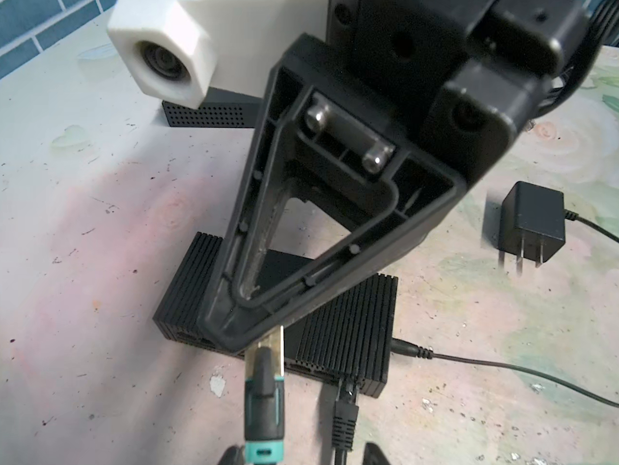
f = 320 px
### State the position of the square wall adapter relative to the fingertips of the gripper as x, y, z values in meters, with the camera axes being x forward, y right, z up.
(0.141, 0.171, 0.083)

